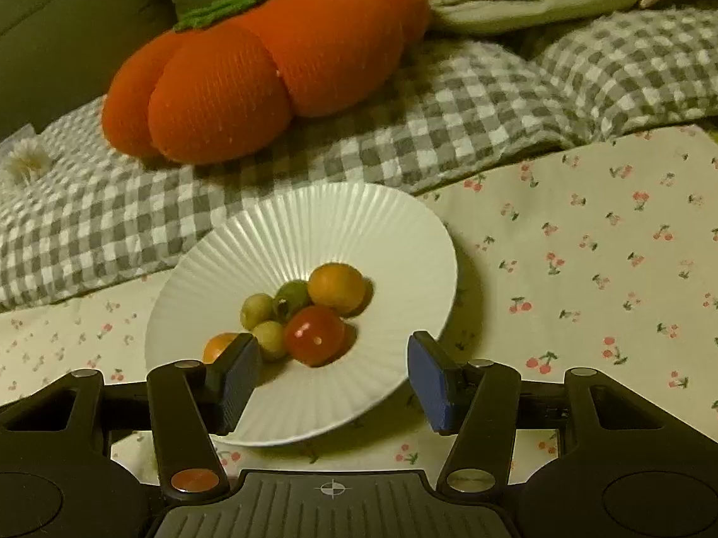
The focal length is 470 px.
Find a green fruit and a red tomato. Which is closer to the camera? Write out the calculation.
Green fruit: at (293, 296), depth ≈ 29.8 cm
Red tomato: at (314, 333), depth ≈ 26.8 cm
Compare the depths: 26.8 < 29.8
Answer: red tomato
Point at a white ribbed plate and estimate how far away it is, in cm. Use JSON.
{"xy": [373, 228], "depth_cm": 32.7}
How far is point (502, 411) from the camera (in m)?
0.075
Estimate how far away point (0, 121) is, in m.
0.881
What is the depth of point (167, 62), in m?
0.397
